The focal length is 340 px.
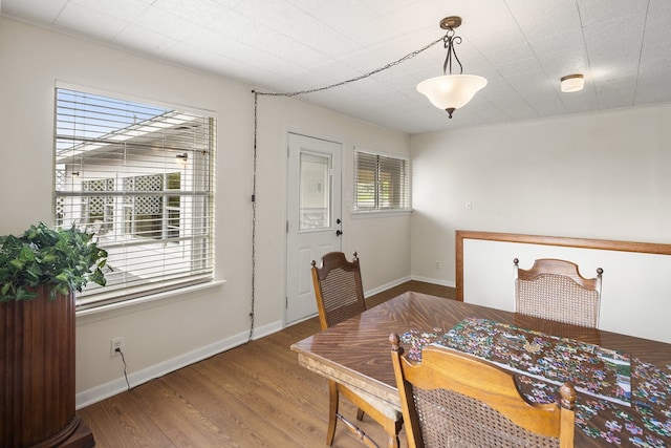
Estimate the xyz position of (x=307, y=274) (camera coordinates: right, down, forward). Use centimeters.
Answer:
(-31, 56, 378)

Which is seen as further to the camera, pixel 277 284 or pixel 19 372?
pixel 277 284

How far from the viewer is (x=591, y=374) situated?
1.17 metres

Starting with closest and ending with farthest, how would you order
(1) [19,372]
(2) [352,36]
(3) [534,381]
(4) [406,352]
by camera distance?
(3) [534,381], (4) [406,352], (1) [19,372], (2) [352,36]

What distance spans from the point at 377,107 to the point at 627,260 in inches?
108

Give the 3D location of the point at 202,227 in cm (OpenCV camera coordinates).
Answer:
(-112, 3, 285)

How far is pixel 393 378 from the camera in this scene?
115 cm

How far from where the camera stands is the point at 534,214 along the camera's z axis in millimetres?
4473

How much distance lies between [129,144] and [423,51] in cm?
217

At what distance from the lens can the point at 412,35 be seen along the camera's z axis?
2156mm

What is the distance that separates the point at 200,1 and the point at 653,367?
2560 mm

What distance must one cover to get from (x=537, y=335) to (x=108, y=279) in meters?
2.61

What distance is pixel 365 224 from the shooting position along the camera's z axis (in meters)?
4.58

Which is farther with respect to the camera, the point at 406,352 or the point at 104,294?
the point at 104,294

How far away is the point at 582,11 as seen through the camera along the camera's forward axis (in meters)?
1.88

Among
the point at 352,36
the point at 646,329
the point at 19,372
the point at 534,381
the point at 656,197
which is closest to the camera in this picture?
the point at 534,381

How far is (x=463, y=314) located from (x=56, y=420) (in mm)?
2181

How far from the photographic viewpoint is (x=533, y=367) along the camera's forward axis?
121cm

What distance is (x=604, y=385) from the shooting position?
3.59 ft

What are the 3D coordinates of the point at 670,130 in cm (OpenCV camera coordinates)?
(360, -100, 363)

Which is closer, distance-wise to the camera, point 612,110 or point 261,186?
point 261,186

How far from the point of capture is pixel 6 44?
1.88 meters

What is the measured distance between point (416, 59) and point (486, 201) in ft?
9.60
